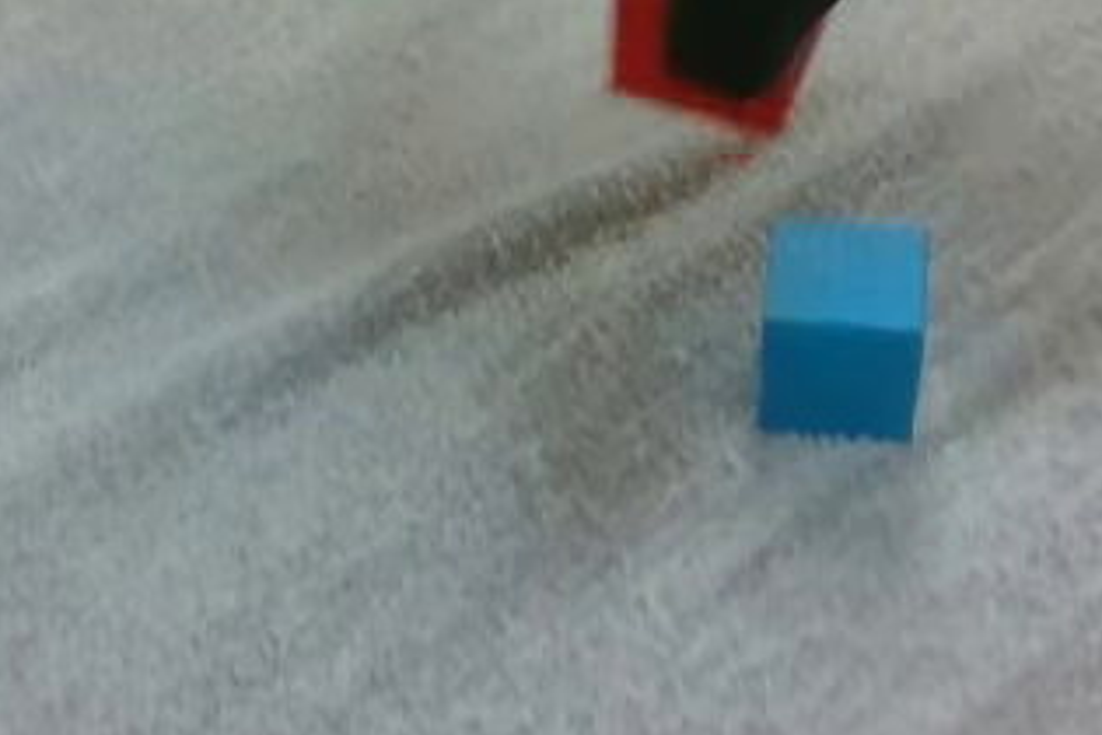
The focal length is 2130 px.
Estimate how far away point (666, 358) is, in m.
0.545
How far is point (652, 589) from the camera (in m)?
0.490
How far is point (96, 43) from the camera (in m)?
0.652
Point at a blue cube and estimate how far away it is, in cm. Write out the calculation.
Location: (844, 285)
Endpoints: (837, 437), (850, 220)
Size in the image = sqrt((850 - 837)**2 + (437 - 220)**2) = 217 px
Physical size ~ 5.5 cm
Distance = focal length * physical size / size in the image = 2130 * 5.5 / 217 = 54.0 cm
